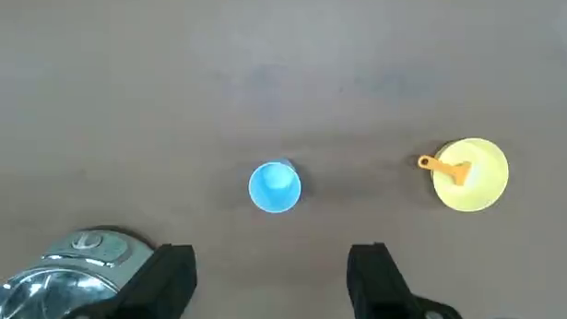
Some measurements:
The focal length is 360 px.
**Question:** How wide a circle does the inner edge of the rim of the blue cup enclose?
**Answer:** 6.7 cm

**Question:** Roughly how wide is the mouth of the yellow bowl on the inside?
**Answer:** 11.0 cm

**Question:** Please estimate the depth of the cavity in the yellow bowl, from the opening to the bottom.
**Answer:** 4.2 cm

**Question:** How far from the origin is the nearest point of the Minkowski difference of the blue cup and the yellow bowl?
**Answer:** 20.6 cm

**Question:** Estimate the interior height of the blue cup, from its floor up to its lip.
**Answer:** 7.2 cm

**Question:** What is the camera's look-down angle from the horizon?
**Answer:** 78°

